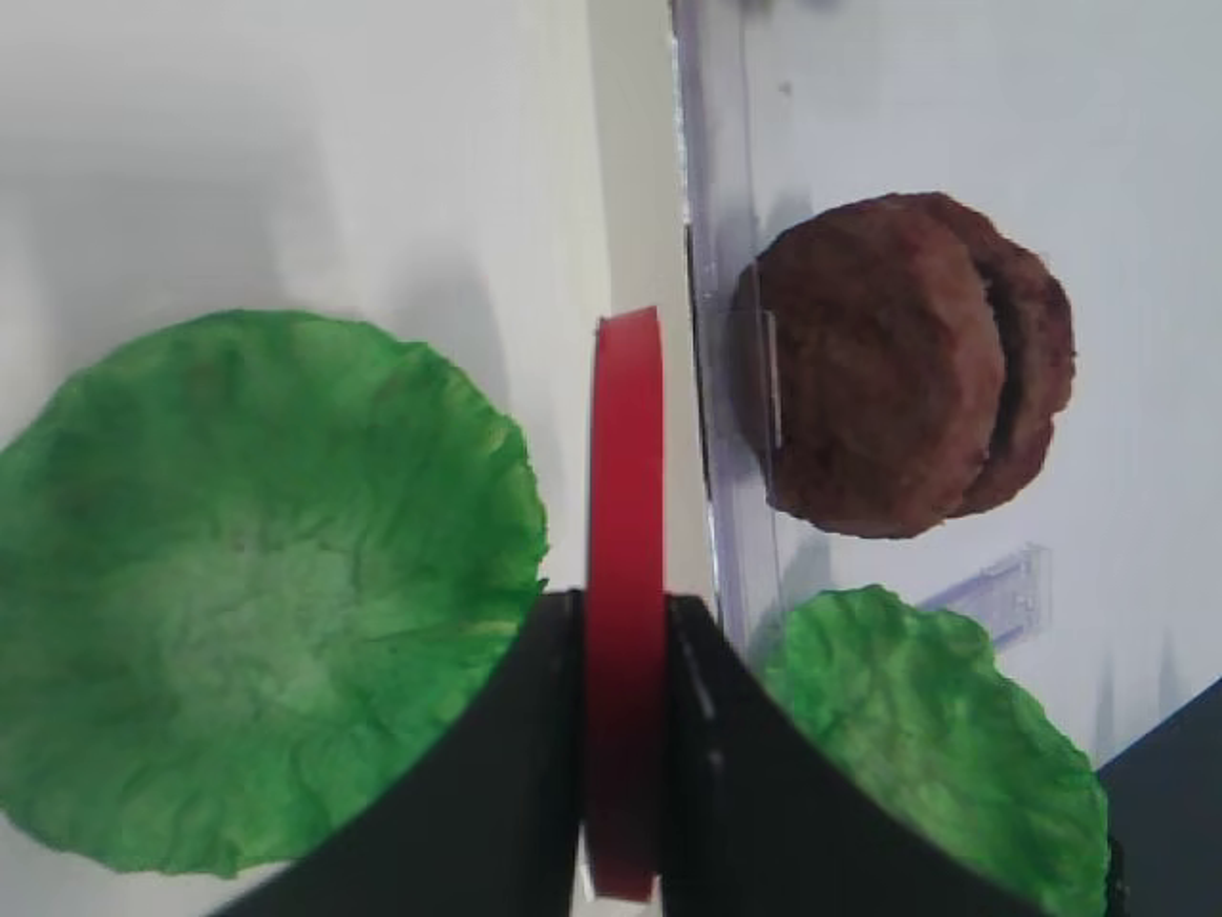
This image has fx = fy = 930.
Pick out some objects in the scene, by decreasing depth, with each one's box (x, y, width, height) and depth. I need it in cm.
1. clear plastic container: [676, 0, 546, 762], 37.8 cm
2. green lettuce leaf: [764, 586, 345, 331], 27.7 cm
3. brown meat patty: [737, 199, 267, 340], 22.0 cm
4. brown meat patty: [895, 193, 180, 323], 21.5 cm
5. green lettuce leaf: [0, 311, 546, 564], 18.7 cm

